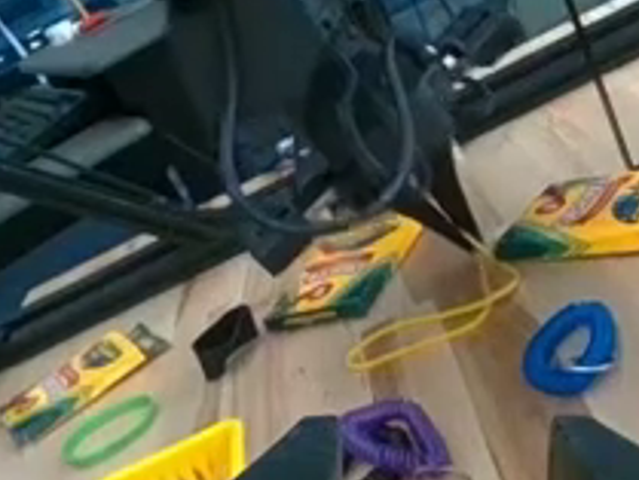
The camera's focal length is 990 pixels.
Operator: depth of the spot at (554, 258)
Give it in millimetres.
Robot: 509 millimeters
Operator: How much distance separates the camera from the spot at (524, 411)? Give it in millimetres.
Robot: 405 millimeters
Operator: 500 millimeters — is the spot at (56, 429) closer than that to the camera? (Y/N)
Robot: N
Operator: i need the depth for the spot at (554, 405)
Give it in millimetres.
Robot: 399 millimeters
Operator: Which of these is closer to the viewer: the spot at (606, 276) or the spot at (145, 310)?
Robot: The spot at (606, 276)
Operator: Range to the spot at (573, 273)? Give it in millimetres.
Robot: 486 millimeters
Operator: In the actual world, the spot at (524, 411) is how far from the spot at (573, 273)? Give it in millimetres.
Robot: 106 millimeters
